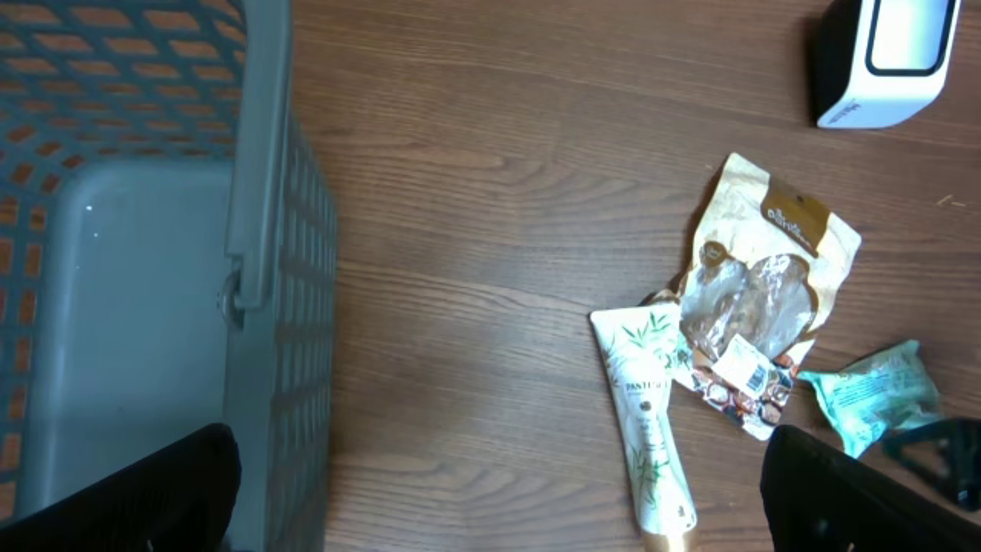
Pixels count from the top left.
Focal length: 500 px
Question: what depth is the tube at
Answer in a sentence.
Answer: The tube lies at roughly 43.3 cm from the camera.

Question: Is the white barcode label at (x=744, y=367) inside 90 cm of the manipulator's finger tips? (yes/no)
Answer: Yes.

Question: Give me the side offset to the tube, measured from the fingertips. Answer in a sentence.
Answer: Compared with the fingertips, the tube sits off to the side by 13.0 cm right.

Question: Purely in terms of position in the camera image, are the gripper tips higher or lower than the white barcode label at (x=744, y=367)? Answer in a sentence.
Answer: The gripper tips are lower in the camera image.

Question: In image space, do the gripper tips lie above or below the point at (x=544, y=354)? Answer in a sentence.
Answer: The gripper tips appear below the point at (x=544, y=354) in the 2D image.

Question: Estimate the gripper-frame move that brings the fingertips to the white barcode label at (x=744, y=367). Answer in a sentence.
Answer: The hand-frame displacement from the fingertips to the white barcode label at (x=744, y=367) is 22.2 cm right, 19.1 cm down and 28.6 cm forward.

